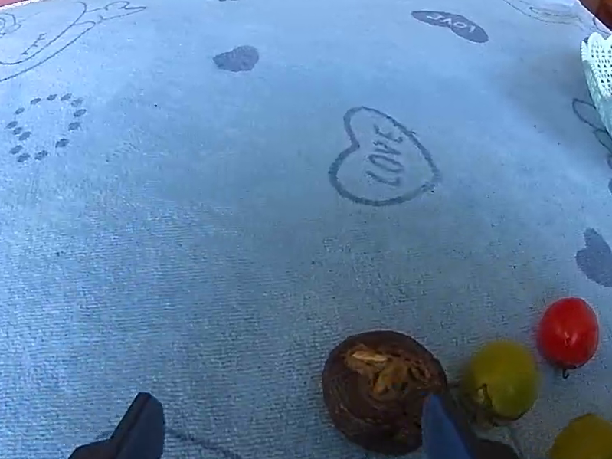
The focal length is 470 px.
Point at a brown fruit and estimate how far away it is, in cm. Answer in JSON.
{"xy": [383, 389], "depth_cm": 13.5}
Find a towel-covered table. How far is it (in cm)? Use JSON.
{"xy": [145, 231], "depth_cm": 19.1}
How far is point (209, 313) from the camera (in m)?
0.170
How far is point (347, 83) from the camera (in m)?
0.280
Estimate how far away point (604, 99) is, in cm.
22.3
